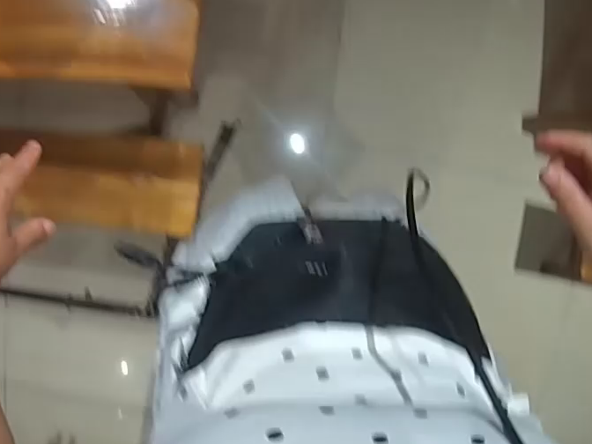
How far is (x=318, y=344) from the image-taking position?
13.65 inches

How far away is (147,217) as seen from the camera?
37.11 inches

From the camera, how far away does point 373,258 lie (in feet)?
1.236

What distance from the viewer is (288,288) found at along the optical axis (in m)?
0.379

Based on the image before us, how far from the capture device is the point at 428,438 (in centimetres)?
22.2

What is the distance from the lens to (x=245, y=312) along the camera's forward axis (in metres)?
0.380

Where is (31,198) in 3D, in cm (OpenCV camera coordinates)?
(-47.6, -5.3, 90.6)

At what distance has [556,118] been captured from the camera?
1394 millimetres

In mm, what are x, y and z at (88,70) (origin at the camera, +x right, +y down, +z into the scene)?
(-246, -193, 614)

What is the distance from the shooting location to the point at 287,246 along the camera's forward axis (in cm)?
40.4

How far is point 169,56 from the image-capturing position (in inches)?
24.20
